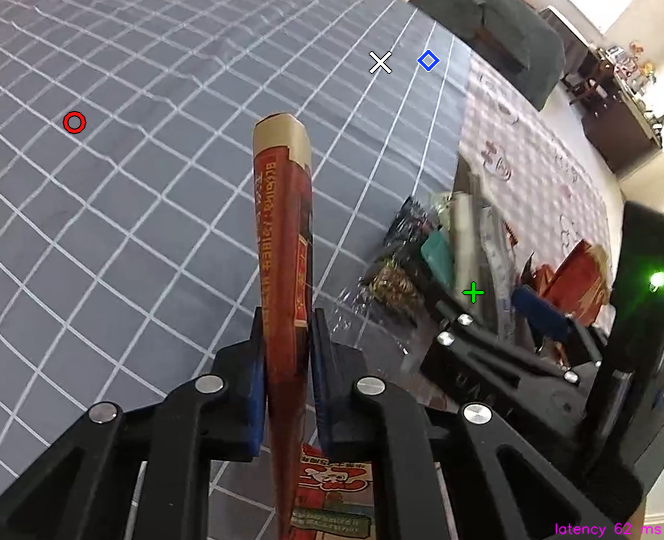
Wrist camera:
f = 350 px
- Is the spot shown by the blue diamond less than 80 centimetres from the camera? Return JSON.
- {"answer": true}
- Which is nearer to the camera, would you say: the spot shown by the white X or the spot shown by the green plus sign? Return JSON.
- {"answer": "spot shown by the green plus sign"}
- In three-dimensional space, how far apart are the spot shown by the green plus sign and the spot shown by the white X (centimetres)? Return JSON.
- {"answer_cm": 28.0}
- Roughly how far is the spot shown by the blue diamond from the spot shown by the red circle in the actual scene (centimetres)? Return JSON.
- {"answer_cm": 41.1}
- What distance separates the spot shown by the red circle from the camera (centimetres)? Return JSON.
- {"answer_cm": 18.2}
